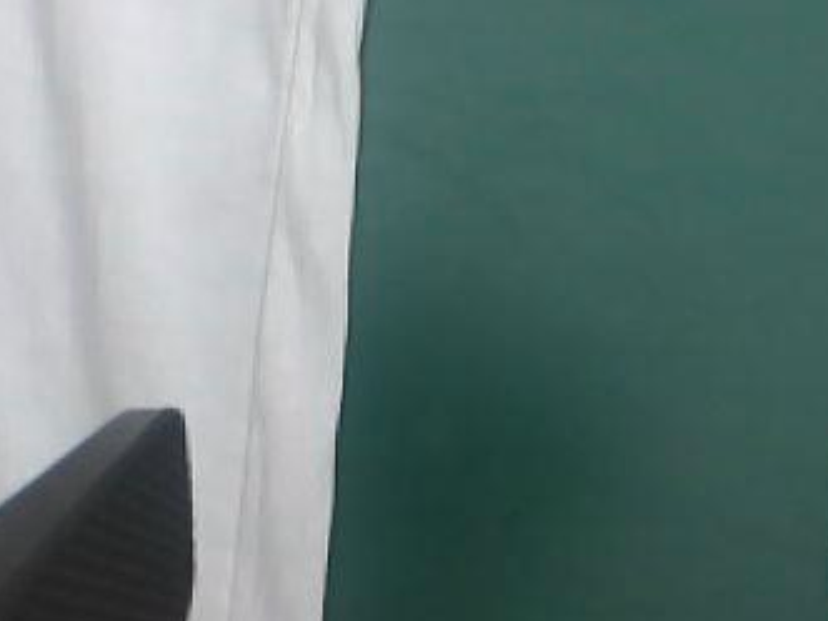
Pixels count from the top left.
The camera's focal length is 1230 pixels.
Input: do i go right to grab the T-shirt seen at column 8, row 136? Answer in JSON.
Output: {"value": false}
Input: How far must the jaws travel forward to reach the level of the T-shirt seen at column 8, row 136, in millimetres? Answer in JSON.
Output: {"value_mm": 142}
